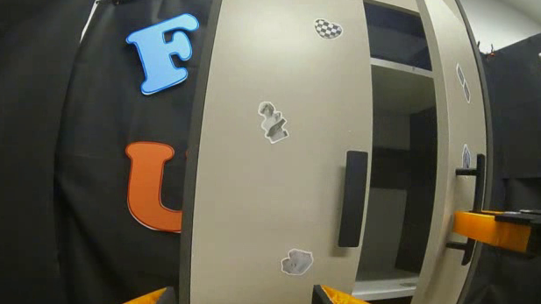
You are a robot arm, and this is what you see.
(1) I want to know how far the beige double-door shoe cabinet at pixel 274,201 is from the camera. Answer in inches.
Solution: 14.0
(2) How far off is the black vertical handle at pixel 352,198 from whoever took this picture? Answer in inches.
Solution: 13.1
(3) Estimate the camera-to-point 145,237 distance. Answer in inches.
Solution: 27.1
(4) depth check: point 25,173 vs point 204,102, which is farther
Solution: point 25,173
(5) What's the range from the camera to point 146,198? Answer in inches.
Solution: 28.0
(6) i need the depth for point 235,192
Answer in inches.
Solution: 13.8
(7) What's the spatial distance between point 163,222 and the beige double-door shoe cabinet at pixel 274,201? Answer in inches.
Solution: 19.2
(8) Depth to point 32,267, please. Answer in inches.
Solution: 18.3
